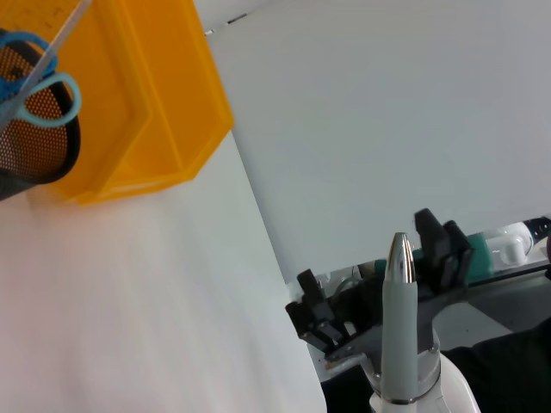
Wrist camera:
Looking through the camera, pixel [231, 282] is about 629mm away.
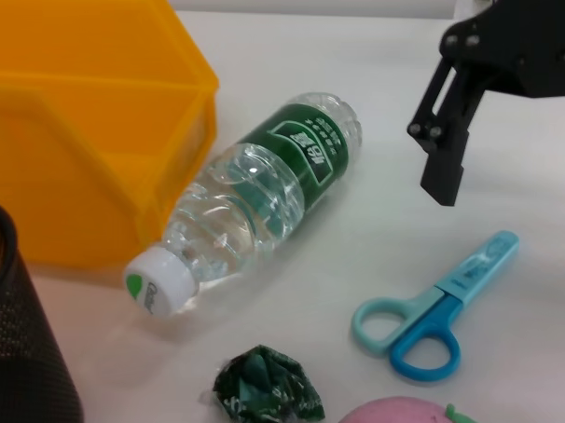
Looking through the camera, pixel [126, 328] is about 288mm away.
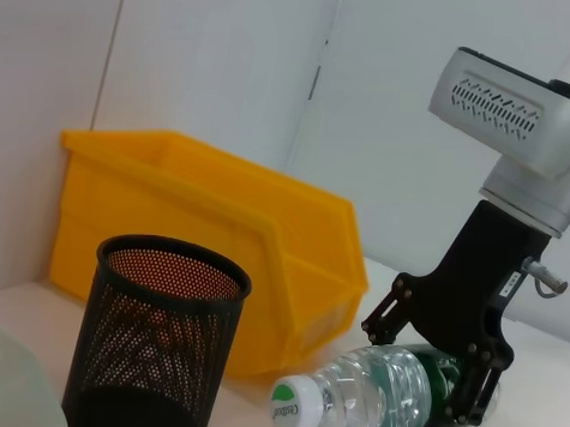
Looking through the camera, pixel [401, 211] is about 878mm away.
